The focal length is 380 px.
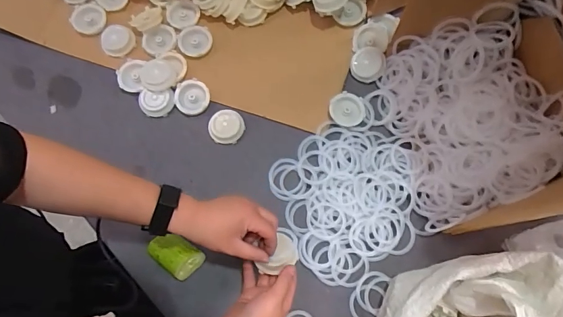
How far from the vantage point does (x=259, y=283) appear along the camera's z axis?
504mm

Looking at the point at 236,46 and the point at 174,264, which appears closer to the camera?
the point at 174,264

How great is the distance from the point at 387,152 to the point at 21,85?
0.644 meters

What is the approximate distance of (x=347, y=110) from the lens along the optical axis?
0.632m

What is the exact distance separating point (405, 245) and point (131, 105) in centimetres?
50.2

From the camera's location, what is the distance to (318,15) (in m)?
0.686

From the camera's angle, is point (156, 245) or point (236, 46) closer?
point (156, 245)

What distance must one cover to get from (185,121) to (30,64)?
0.311 meters

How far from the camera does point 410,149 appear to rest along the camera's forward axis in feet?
1.998

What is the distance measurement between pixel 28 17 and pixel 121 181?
461mm

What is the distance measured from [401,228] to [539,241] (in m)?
0.193

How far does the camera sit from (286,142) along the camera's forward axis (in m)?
0.630

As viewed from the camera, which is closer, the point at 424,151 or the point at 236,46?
the point at 424,151

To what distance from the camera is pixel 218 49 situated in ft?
2.224

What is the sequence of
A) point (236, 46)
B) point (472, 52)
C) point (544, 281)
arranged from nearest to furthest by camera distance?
point (544, 281), point (472, 52), point (236, 46)

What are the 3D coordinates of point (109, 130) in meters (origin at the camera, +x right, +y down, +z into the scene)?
(-0.293, -0.048, 0.652)

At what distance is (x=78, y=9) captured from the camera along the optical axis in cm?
68.1

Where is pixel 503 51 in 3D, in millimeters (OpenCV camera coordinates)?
(327, -158, 564)

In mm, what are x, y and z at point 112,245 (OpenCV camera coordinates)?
(-258, 132, 583)

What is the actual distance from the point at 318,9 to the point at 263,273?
43.2 centimetres

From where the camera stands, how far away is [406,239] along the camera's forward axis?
583 millimetres

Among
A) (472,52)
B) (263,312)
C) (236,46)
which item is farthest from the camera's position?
(236,46)

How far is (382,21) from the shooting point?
67.4 cm
